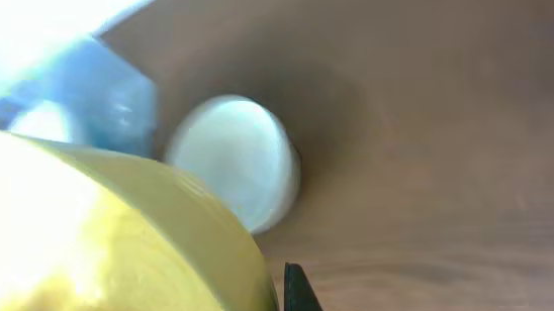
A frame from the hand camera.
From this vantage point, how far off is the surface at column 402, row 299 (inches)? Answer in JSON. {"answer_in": 8.6}
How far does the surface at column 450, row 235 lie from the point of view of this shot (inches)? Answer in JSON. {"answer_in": 8.5}
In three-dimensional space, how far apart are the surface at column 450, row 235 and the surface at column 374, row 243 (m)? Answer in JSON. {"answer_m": 0.049}
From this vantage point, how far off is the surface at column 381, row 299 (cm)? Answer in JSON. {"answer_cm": 22.5}
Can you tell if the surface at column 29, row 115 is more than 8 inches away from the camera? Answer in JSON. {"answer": true}
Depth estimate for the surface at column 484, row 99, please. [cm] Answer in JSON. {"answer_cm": 23.0}
